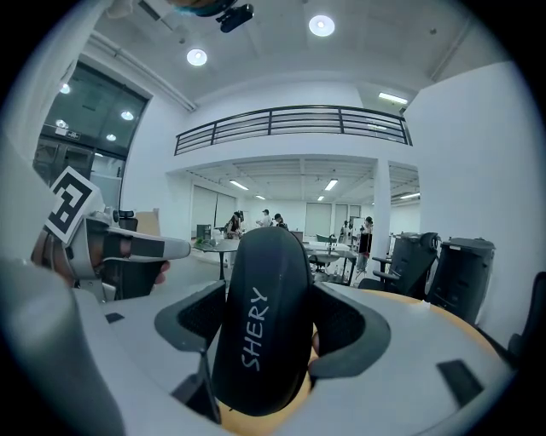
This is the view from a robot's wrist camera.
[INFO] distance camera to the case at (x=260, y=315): 0.08 meters
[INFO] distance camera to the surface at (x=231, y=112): 2.59 meters
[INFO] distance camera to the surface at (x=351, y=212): 4.81 meters
